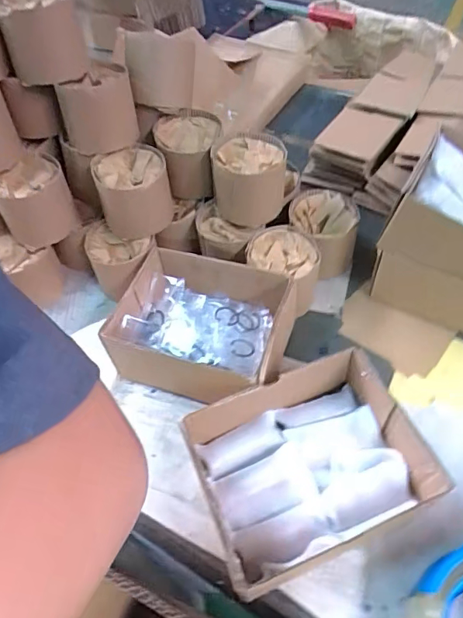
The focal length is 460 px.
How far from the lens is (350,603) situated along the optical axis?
1.387 feet

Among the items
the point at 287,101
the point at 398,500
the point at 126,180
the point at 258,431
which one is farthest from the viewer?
the point at 287,101

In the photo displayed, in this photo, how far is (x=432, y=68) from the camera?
74.7cm

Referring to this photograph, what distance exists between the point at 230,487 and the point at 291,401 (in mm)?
107

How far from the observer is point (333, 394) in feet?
1.685

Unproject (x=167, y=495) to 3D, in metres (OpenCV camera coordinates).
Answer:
(-0.067, 0.194, 0.486)

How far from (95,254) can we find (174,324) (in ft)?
0.488

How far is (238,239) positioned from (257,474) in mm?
289

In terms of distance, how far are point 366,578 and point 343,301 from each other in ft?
1.024

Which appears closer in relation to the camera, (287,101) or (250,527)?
(250,527)

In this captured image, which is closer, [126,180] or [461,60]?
[126,180]

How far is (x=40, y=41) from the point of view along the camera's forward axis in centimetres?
52.8

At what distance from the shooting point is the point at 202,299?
1.981 ft

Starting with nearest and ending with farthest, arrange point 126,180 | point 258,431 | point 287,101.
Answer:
point 258,431, point 126,180, point 287,101

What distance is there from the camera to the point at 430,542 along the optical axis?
1.454ft

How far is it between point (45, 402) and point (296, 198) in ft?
1.762

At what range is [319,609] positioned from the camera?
42.2cm

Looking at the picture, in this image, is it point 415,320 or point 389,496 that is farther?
point 415,320

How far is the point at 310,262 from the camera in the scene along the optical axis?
1.847ft

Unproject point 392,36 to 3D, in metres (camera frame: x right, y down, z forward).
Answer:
(0.418, -0.704, 1.172)

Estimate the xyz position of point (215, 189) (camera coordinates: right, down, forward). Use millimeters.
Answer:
(-22, -161, 611)

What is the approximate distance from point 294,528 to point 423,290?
0.309 metres

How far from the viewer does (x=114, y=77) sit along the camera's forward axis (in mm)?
553
